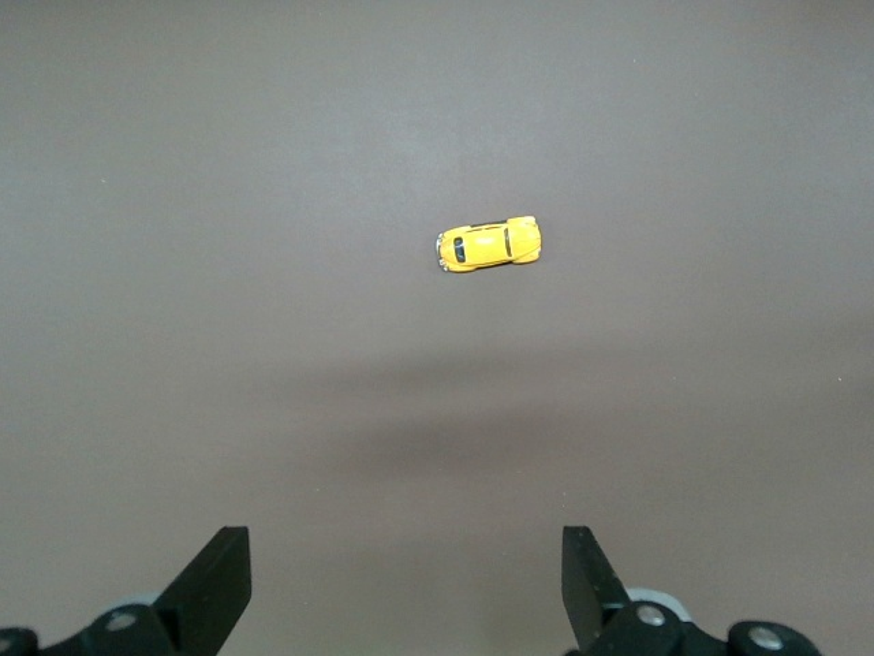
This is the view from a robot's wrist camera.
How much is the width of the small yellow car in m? 0.044
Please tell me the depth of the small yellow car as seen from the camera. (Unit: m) 0.555
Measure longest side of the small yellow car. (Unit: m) 0.109
